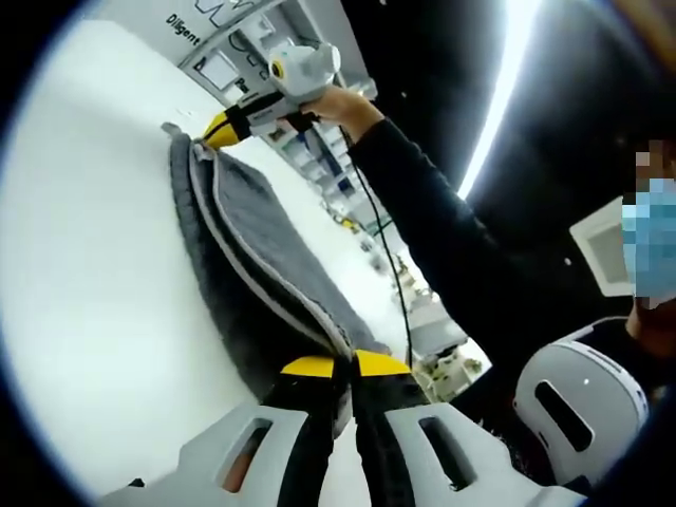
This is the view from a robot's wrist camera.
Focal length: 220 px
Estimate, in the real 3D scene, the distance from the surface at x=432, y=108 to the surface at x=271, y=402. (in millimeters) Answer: 3662 mm or so.
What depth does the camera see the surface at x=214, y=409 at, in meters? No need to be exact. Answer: 0.08 m or so.
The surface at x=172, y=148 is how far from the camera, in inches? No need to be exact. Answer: Estimated at 7 in.
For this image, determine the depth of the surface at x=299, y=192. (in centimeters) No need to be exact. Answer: I'd estimate 83 cm.
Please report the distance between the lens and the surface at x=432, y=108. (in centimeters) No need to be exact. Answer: Around 264 cm.
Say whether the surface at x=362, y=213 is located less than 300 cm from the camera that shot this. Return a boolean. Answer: false
